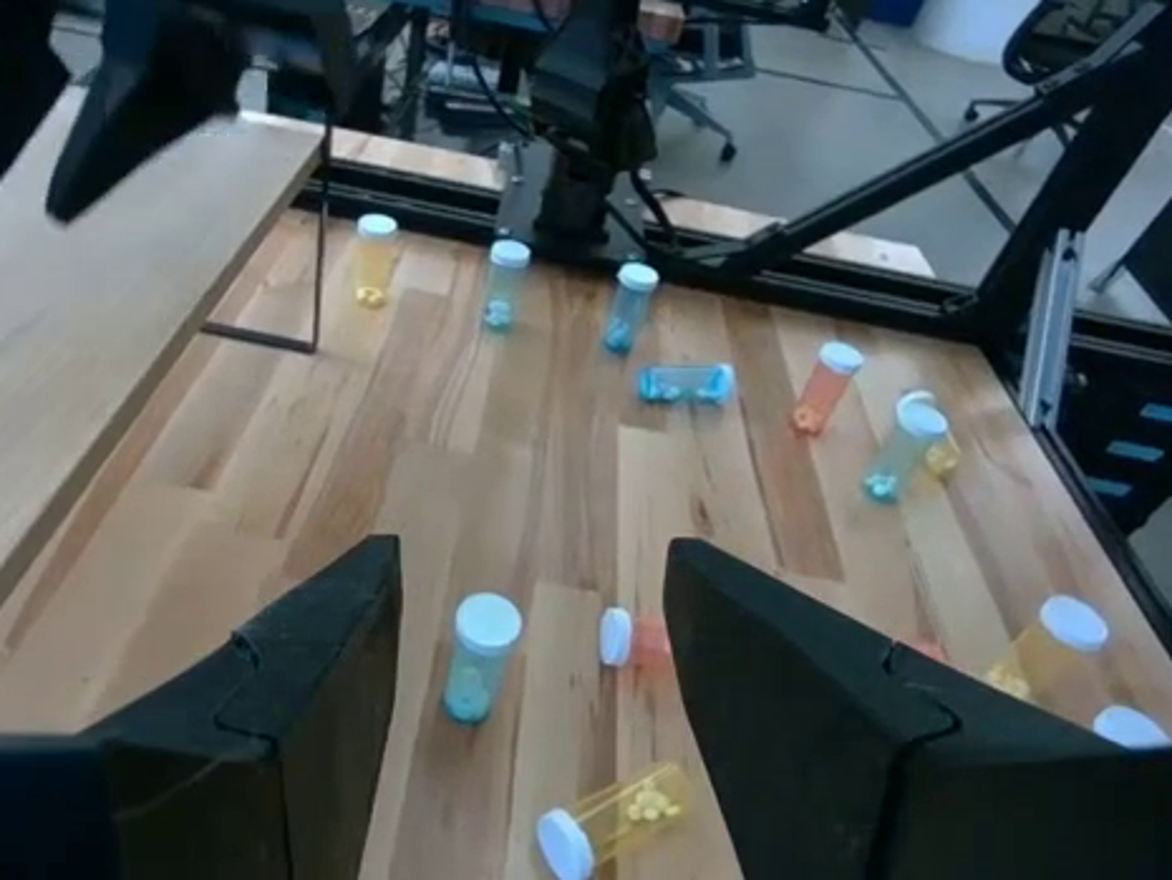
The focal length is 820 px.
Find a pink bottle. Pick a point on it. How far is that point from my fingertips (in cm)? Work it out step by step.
Where the fingertips would meet: at (550, 578), depth ≈ 11.0 cm
Pink bottle: at (840, 361), depth ≈ 52.4 cm
Forward = object depth − fingertip depth = 52.4 − 11.0 = 41.4 cm
Right of the fingertips ≈ 22.5 cm
Down from the fingertips ≈ -6.6 cm
Total distance = √(forward² + right² + down²) = √(41.4² + 22.5² + (-6.6)²) = 47.6 cm
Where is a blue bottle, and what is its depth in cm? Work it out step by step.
Position in the image: (638, 278)
Opposite edges: (619, 355), (641, 264)
Size in pixels = √((641 − 619)² + (355 − 264)²) = 94 px
Actual size ≈ 6.7 cm
Distance = focal length × actual size ÷ size in pixels = 820 × 6.7 ÷ 94 = 58.4 cm
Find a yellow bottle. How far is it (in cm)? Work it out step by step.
Position in the image: (376, 228)
Opposite edges: (375, 215), (375, 306)
Size in pixels = 306 − 215 = 91 px
Actual size ≈ 6.6 cm
Distance = focal length × actual size ÷ size in pixels = 820 × 6.6 ÷ 91 = 59.5 cm
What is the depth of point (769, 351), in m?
0.631
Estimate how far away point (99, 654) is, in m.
0.356
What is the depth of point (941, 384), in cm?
63.5
